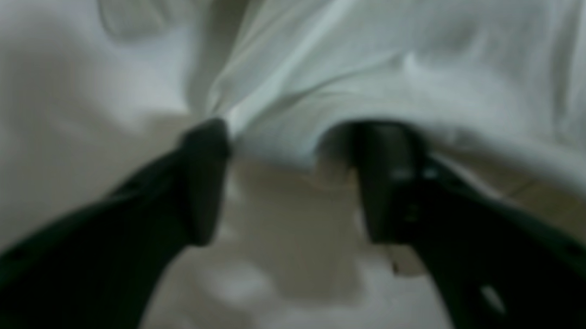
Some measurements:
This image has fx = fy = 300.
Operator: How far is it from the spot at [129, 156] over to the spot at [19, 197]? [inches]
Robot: Roughly 2.1 in in a straight line.
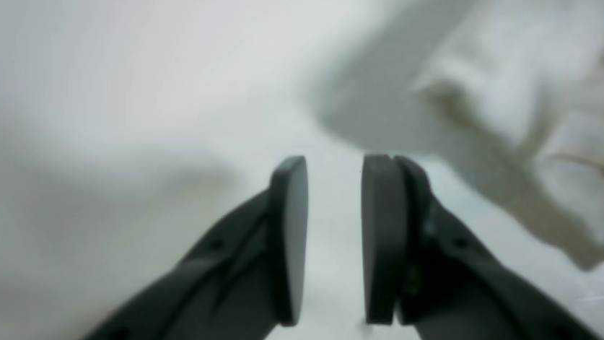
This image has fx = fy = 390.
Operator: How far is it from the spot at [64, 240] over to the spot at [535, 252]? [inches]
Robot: Roughly 11.5 in in a straight line.
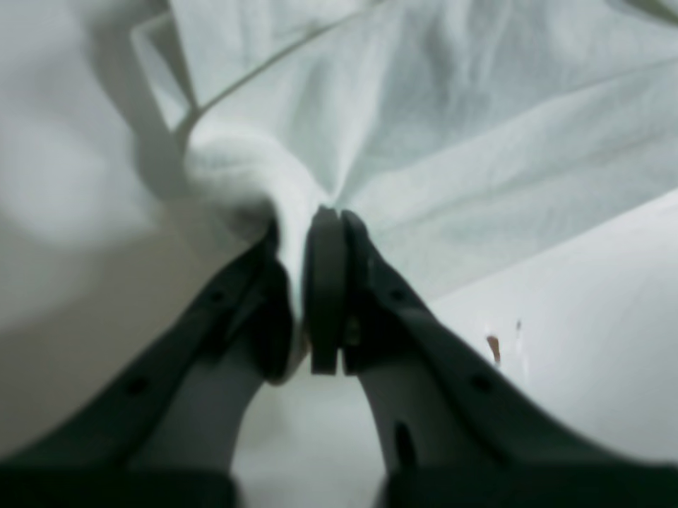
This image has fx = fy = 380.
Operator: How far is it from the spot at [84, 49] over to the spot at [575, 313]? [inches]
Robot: Roughly 7.0 in in a straight line.
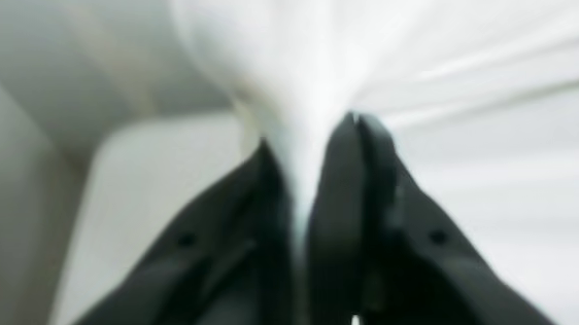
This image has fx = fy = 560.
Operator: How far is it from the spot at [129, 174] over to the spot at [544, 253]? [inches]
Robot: Roughly 17.8 in in a straight line.
